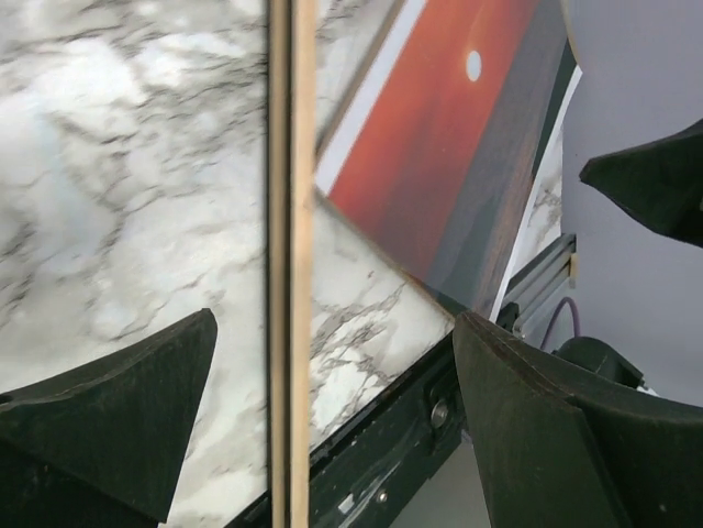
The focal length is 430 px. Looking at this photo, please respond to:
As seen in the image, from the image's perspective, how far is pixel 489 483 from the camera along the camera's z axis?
0.112 m

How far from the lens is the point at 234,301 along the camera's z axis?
249 millimetres

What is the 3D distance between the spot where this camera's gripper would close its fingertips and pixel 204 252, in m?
0.113

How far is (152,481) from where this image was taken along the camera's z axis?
10.2cm

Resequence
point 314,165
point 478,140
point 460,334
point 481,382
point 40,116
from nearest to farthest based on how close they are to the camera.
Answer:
point 481,382, point 460,334, point 40,116, point 314,165, point 478,140

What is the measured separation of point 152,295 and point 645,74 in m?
0.604

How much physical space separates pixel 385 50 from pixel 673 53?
1.363 ft

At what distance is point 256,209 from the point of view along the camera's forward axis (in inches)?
9.82

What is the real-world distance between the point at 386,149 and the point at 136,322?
0.655 ft

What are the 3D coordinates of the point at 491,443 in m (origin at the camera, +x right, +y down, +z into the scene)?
(0.035, 0.045, 0.110)

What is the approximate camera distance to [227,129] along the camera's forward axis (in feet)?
0.749

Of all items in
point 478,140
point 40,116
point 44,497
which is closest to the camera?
point 44,497

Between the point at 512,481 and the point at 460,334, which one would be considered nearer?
the point at 512,481

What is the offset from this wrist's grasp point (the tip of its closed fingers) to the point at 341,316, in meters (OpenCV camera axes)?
(-0.003, 0.016, 0.167)

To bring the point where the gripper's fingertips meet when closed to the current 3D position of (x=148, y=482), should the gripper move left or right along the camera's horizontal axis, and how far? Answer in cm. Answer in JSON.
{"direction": "left", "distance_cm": 4.2}

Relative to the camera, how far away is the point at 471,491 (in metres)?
0.543

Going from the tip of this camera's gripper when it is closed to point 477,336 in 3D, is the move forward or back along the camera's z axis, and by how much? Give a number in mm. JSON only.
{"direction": "back", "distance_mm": 29}

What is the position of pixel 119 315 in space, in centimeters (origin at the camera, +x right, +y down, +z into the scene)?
(-11.2, 2.2, 20.3)

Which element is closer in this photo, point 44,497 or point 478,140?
point 44,497

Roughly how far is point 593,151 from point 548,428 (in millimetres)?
623

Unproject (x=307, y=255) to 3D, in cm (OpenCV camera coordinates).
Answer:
(-2.8, -0.8, 25.7)

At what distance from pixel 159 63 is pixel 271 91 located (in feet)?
0.199

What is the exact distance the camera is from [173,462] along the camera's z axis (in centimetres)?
11.3

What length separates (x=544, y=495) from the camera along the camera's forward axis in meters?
0.081

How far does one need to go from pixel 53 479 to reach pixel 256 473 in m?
0.236

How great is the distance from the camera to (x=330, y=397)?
32.2 cm
